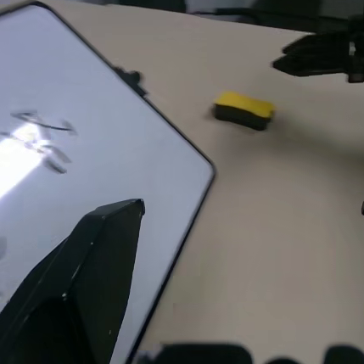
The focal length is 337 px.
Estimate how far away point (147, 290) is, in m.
0.21
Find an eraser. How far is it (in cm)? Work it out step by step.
Pixel: (244, 110)
Endpoints: (214, 102), (272, 118)
Apparent span = √((272 − 214)² + (118 − 102)²) = 60 px
True span ≈ 6.8 cm
Distance = focal length × true span ÷ apparent span = 337 × 6.8 ÷ 60 = 38.2 cm
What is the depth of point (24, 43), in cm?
22.0
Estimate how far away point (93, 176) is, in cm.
21.8
